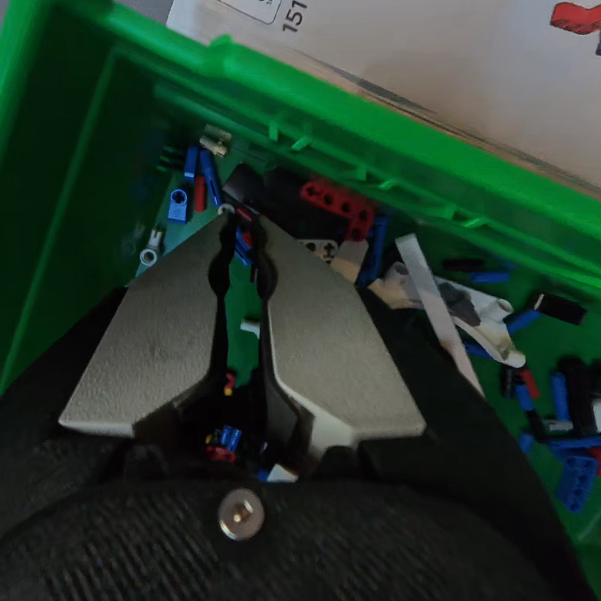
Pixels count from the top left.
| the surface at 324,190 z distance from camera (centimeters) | 14.8 |
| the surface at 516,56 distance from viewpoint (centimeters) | 13.9 |
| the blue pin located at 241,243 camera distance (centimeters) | 12.7 |
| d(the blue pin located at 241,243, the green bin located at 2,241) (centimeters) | 7.1 |
